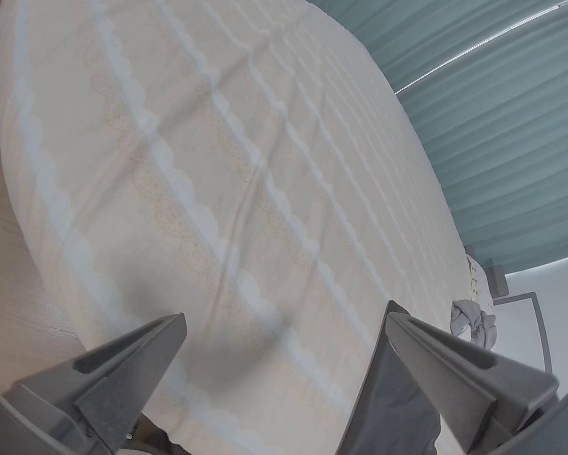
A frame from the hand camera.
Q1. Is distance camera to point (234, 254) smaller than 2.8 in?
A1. no

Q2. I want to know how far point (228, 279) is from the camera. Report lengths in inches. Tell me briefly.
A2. Point (228, 279) sits 5.7 in from the camera.

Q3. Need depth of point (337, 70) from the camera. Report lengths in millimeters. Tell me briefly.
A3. The estimated depth of point (337, 70) from the camera is 425 mm.

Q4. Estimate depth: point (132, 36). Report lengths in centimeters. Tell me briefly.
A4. Relative to the camera, point (132, 36) sits at a depth of 12.1 cm.

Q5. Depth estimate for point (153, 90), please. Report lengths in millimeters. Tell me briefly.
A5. Looking through the camera, point (153, 90) is about 132 mm away.

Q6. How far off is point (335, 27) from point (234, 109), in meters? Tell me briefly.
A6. The segment joining point (234, 109) and point (335, 27) has a length of 0.876 m.

